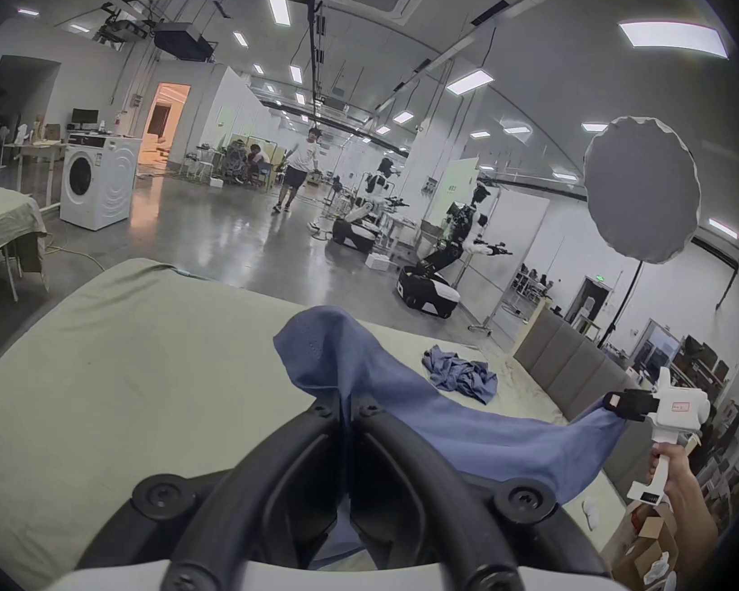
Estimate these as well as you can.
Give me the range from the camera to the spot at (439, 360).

About 36.5 inches from the camera.

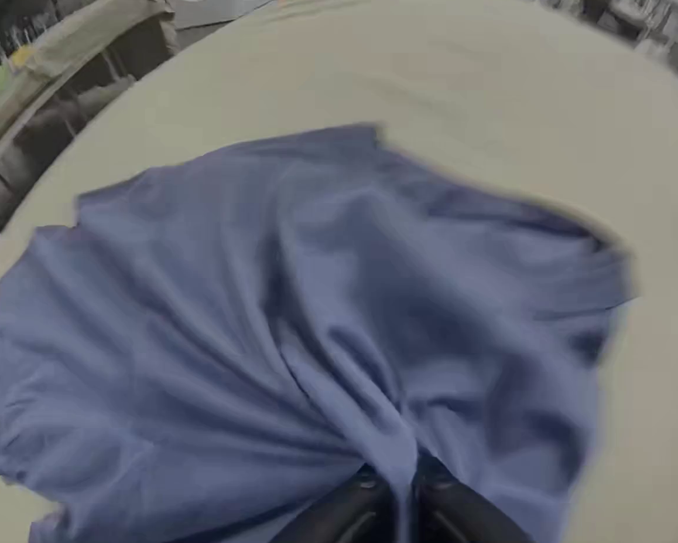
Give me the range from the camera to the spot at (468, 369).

About 5.5 inches from the camera.

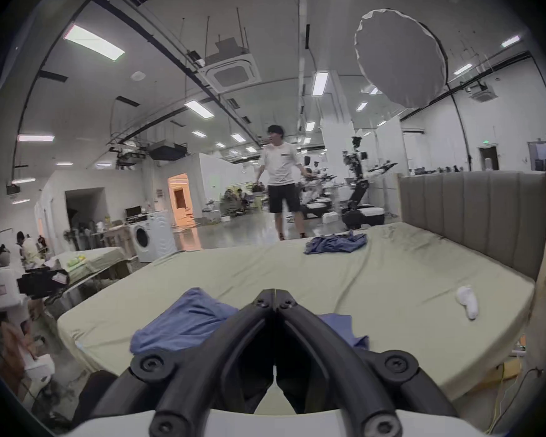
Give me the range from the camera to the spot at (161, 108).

About 203.3 inches from the camera.

